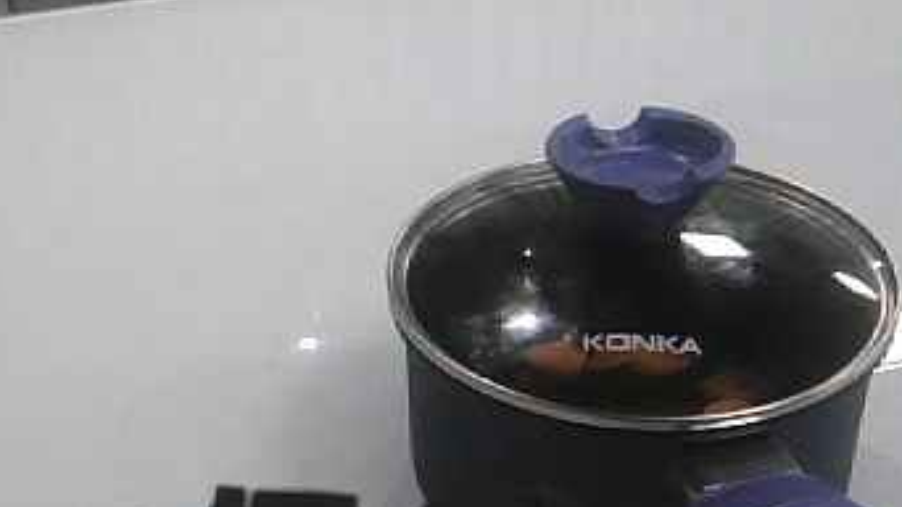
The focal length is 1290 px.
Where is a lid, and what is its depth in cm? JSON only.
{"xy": [723, 307], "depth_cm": 41.0}
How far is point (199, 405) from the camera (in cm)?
53.6
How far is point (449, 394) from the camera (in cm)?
41.5
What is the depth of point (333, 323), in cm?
57.9
